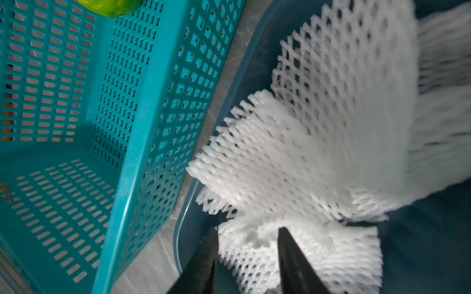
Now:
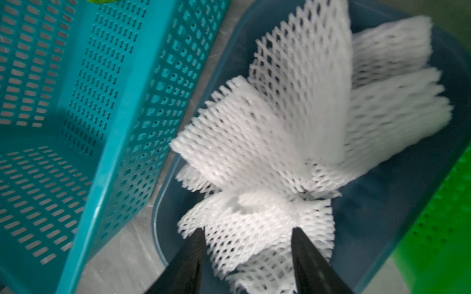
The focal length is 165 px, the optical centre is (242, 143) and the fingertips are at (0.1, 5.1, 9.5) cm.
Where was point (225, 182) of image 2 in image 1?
[248, 207]
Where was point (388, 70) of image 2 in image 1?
[463, 66]
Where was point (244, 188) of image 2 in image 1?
[269, 216]
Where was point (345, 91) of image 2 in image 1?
[407, 101]
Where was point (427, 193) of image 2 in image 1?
out of view
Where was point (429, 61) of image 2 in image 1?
out of view
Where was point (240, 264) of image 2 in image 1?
[268, 290]
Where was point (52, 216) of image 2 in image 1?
[83, 231]
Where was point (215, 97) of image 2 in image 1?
[235, 114]
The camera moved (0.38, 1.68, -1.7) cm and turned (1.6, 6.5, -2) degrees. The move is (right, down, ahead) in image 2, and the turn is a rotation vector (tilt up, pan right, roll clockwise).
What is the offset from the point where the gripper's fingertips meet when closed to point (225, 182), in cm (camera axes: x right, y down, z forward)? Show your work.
Match in image 1: (248, 207)
Lens distortion: small
With the camera's turn undone = (248, 207) rotated by (-1.6, -6.5, 2) degrees = (227, 212)
Shift in y = 212 - 182 = 30 px
Pixels from centre = 212 - 143 = 69 px
Depth = (focal length * move down - pixels from centre * move ahead) / shift = (165 * 1.68 - 69 * (-1.7)) / 30 = (277.2 - (-117.3)) / 30 = 394.5 / 30 = 13.2 cm
Right of the camera: about -1.4 cm
Down from the camera: about 2.9 cm
Offset = (right, down, depth) - fingertips = (-1.4, 2.9, 13.2) - (0.1, 5.1, 9.5) = (-1.5, -2.2, 3.7) cm
Between the fingers? no
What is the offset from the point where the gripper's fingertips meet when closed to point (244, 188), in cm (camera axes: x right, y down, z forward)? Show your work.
Match in image 1: (269, 216)
Lens distortion: small
With the camera's turn undone = (269, 216) rotated by (-1.6, -6.5, 2) degrees = (248, 221)
Shift in y = 221 - 188 = 33 px
Pixels from centre = 221 - 143 = 78 px
Depth = (focal length * move down - pixels from centre * move ahead) / shift = (165 * 1.68 - 78 * (-1.7)) / 33 = (277.2 - (-132.6)) / 33 = 409.8 / 33 = 12.4 cm
Right of the camera: about 0.1 cm
Down from the camera: about 3.2 cm
Offset = (right, down, depth) - fingertips = (0.1, 3.2, 12.4) - (0.1, 5.1, 9.5) = (0.0, -1.9, 2.9) cm
Between the fingers? no
